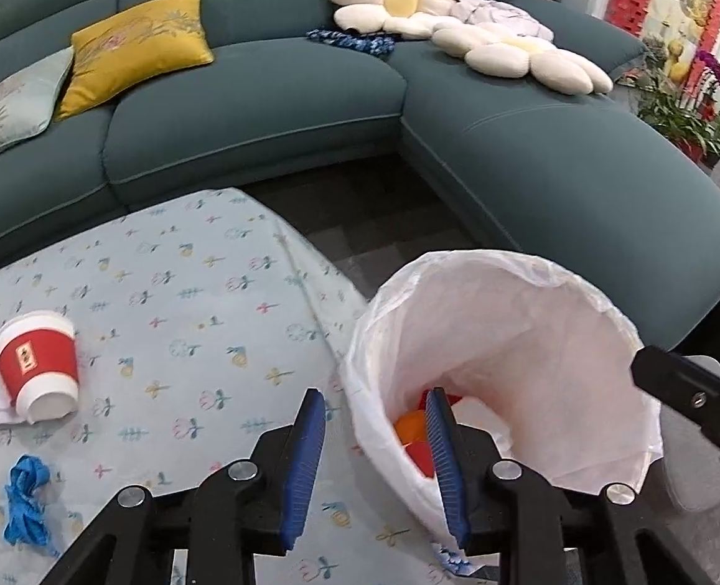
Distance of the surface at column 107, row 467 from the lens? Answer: 214 millimeters
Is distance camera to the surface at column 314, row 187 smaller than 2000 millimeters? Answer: yes
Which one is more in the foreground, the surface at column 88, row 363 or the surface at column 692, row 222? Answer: the surface at column 88, row 363
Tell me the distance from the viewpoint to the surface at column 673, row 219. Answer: 505 millimeters
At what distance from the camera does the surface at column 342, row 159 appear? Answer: 920 millimeters
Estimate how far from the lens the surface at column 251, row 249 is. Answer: 354 millimeters
